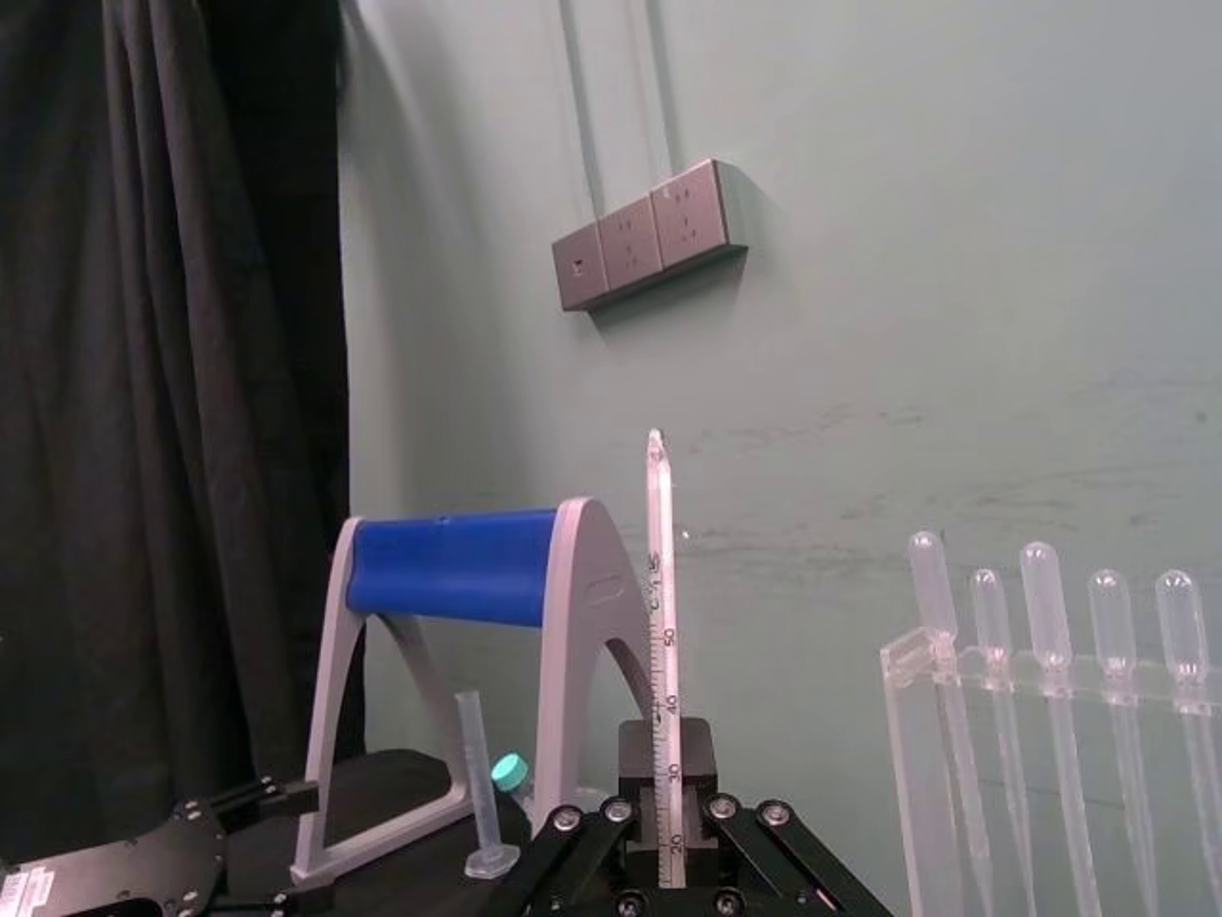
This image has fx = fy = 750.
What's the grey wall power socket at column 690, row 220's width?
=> Roughly 9.5 centimetres.
